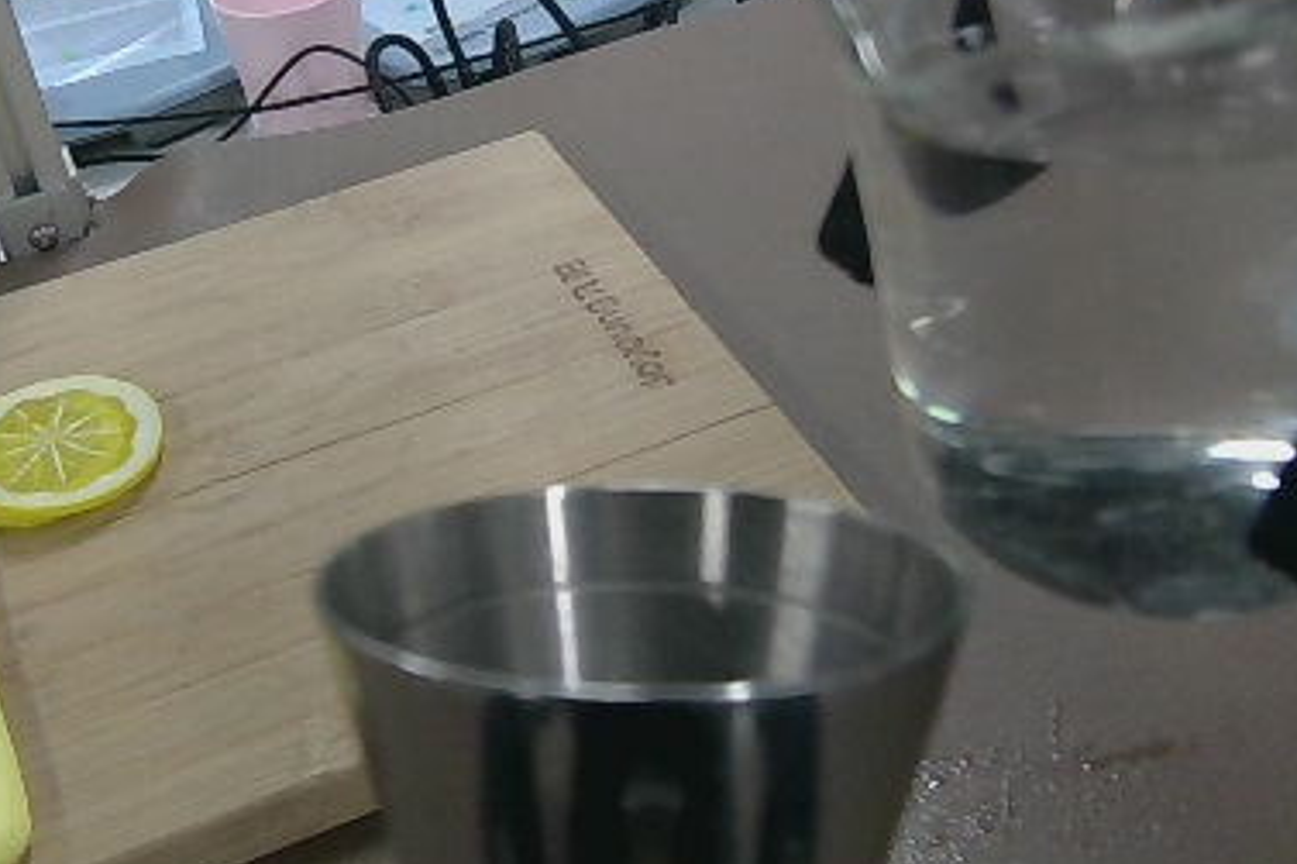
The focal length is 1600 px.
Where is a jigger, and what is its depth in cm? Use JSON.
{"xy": [645, 707], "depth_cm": 10.0}
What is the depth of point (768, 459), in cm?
41.5
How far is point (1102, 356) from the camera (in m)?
0.128
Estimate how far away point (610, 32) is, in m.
0.826
